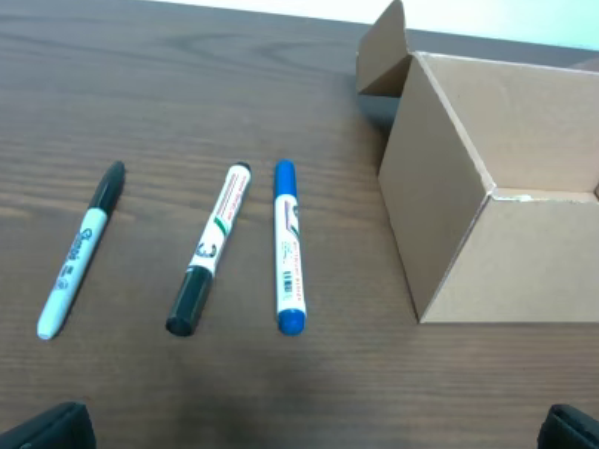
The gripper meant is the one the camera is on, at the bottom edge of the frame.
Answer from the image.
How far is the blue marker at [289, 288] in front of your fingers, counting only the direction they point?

16.1 centimeters

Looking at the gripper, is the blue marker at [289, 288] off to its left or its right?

left

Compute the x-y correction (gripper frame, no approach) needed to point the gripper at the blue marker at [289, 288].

left 1.1 centimeters, down 5.8 centimeters

